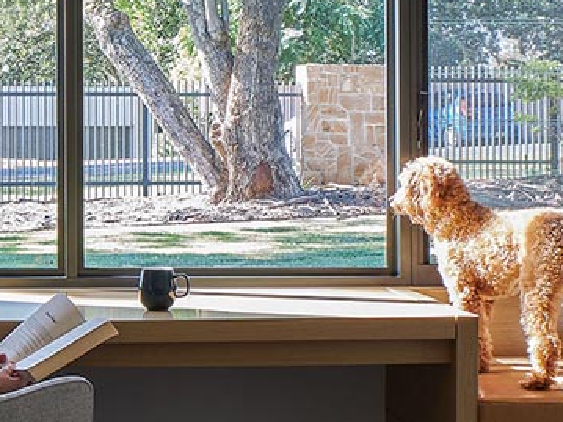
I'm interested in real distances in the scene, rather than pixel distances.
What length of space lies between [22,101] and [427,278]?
1203 millimetres

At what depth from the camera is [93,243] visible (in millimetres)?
3696

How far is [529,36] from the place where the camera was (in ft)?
12.3

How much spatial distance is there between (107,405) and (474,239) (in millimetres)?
1066

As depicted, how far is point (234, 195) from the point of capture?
3.76 m

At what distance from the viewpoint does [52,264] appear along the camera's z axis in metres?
3.68

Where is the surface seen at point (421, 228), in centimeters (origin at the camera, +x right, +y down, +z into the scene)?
(38, 5, 372)

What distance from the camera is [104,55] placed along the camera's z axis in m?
3.70

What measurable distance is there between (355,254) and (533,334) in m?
0.74

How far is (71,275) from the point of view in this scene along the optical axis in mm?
3666

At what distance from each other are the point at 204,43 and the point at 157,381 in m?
0.93

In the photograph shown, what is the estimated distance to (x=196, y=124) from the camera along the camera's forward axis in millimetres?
3736

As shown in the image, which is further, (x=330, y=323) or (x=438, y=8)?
(x=438, y=8)

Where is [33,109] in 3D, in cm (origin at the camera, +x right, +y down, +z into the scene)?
(-68, -28, 368)

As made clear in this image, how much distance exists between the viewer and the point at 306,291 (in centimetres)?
359

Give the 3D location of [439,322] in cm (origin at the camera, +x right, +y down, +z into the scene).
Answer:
(35, 25, 303)

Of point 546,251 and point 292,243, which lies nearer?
point 546,251

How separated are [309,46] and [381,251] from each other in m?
0.60

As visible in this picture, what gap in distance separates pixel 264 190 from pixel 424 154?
17.5 inches

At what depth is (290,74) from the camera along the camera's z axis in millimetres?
3768
